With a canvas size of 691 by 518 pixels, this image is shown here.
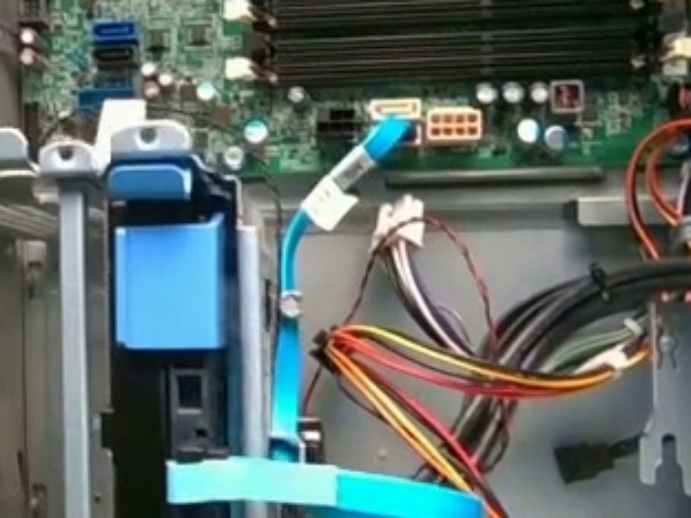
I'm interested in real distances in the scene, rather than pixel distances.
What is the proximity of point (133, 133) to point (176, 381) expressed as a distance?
5.4 centimetres

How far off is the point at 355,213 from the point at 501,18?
8.6 cm

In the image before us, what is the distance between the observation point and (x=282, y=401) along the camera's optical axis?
0.852ft

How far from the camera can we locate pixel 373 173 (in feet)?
1.098

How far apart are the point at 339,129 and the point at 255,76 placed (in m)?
0.035

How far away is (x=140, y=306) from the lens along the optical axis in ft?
0.596

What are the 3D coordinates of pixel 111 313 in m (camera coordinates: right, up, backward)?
(-0.050, -0.012, -0.183)

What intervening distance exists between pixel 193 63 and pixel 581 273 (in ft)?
0.540

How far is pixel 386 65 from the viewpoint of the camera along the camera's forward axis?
1.063ft

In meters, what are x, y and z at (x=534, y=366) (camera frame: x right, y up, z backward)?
(0.060, -0.035, -0.287)

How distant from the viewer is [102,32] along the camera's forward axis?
32.0 centimetres

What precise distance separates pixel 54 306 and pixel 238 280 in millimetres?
169

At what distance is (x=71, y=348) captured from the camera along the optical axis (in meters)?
0.185

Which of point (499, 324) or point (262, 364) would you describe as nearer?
point (262, 364)

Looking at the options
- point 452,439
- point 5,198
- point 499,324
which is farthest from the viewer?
point 499,324

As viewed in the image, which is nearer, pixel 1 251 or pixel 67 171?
pixel 67 171

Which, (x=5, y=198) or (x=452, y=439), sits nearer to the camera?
(x=5, y=198)

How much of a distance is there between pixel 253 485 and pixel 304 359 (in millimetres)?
162

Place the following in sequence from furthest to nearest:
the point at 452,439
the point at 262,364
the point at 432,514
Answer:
the point at 452,439, the point at 262,364, the point at 432,514

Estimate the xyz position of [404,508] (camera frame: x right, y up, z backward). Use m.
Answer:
(0.011, -0.049, -0.172)

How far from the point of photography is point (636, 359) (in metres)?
0.284

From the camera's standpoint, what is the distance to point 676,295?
28.4 cm

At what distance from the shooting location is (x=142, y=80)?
0.326 meters
